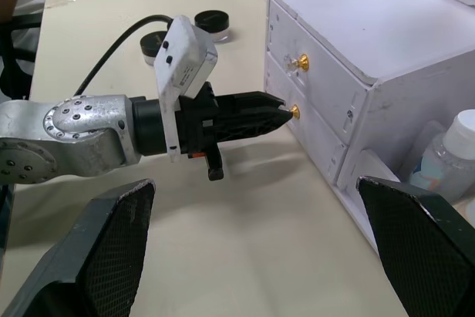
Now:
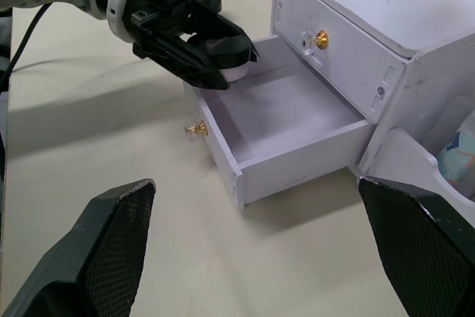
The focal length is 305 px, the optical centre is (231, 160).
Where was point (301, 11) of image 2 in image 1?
[288, 35]
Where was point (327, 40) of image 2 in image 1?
[307, 63]
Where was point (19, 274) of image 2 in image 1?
[19, 264]
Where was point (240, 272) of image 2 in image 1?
[214, 277]
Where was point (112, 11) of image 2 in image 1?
moved
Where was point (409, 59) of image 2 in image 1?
[371, 86]
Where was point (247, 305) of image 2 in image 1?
[215, 307]
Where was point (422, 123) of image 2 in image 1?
[397, 145]
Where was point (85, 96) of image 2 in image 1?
hidden
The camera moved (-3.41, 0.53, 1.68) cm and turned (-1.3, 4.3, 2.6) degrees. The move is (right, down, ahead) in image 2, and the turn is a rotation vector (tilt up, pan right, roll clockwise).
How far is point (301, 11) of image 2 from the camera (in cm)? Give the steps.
Match in image 1: (288, 35)
Lens distortion: small
With the camera's turn undone = (288, 35) rotated by (1.3, -4.3, -2.6) degrees = (259, 26)
Disparity in x = 259 - 301 = -42 px
Pixels from centre = 259 - 231 = 28 px
Depth = (focal length · move right - pixels from centre · move ahead) / disparity = (305 · (-3.41) - 28 · 1.68) / (-42) = (-1040.05 - 47.04) / (-42) = -1087.09 / (-42) = 25.9 cm
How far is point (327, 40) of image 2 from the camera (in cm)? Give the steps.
Match in image 1: (307, 63)
Lens distortion: small
With the camera's turn undone = (307, 63) rotated by (1.3, -4.3, -2.6) degrees = (279, 54)
Disparity in x = 279 - 327 = -48 px
Pixels from centre = 279 - 231 = 48 px
Depth = (focal length · move right - pixels from centre · move ahead) / disparity = (305 · (-3.41) - 48 · 1.68) / (-48) = (-1040.05 - 80.64) / (-48) = -1120.69 / (-48) = 23.3 cm
